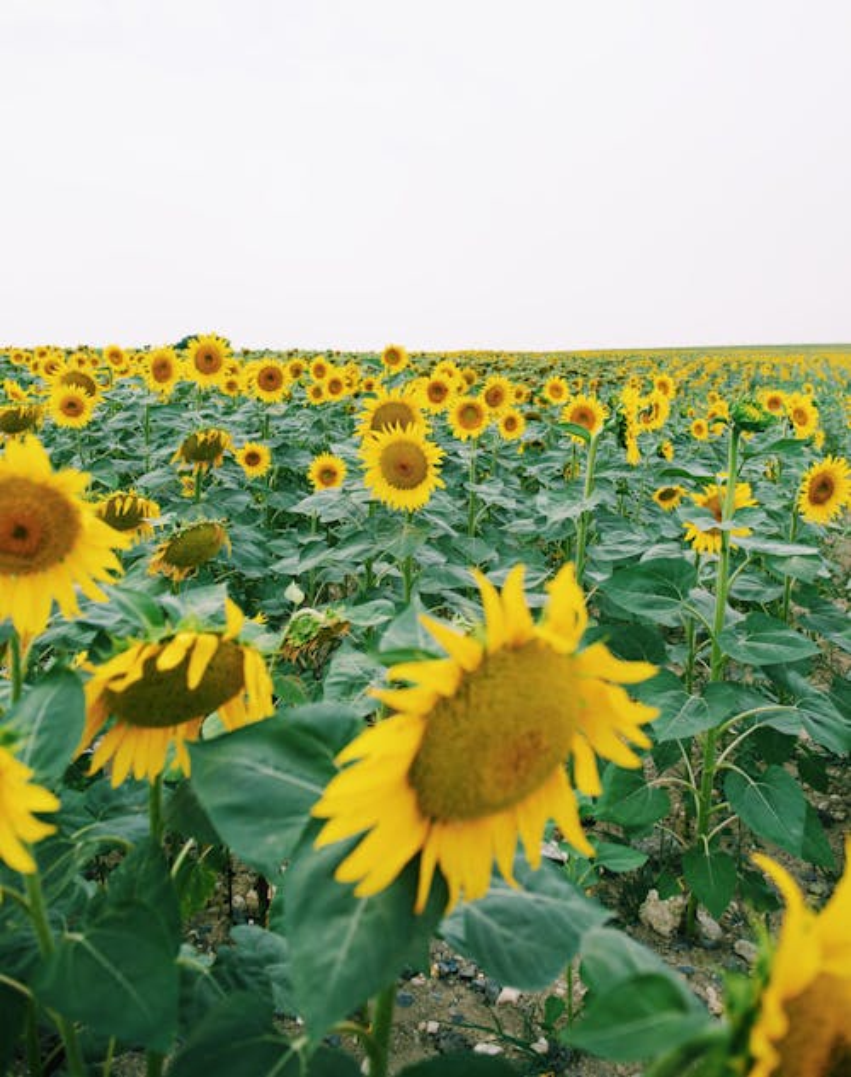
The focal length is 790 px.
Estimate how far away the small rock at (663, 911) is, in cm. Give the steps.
Opposite edges: (679, 894), (665, 939)
Physical size ≈ 15.9 cm
Apparent size = √((679 − 665)² + (939 − 894)²) = 47 px
Depth = focal length × physical size / apparent size = 790 × 15.9 / 47 = 267.3 cm
